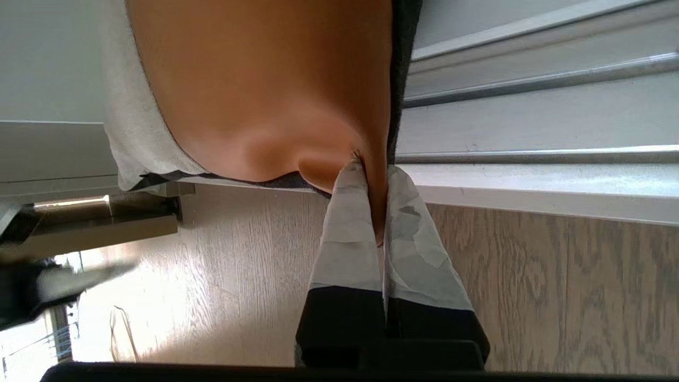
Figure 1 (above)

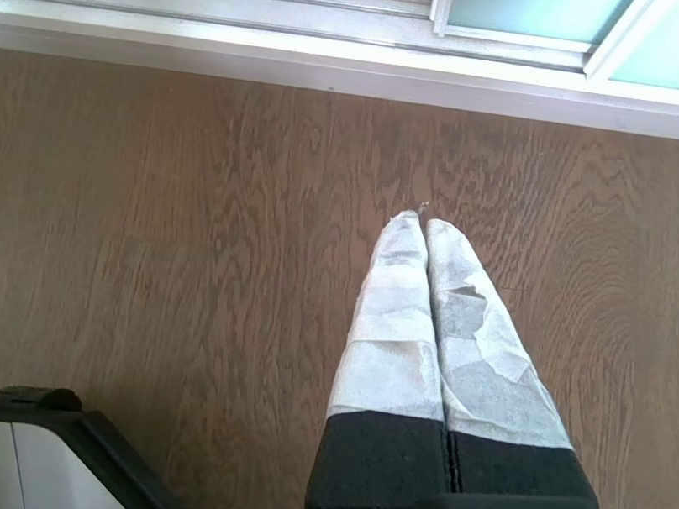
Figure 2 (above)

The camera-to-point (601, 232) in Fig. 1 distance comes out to 245 millimeters.
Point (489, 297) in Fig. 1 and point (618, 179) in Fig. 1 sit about 162 millimeters from each other.
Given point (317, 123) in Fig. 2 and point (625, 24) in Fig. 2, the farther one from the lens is point (317, 123) in Fig. 2.
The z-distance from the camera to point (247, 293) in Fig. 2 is 656 millimeters.
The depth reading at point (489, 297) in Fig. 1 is 308 millimeters.
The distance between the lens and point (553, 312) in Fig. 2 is 646 millimeters.
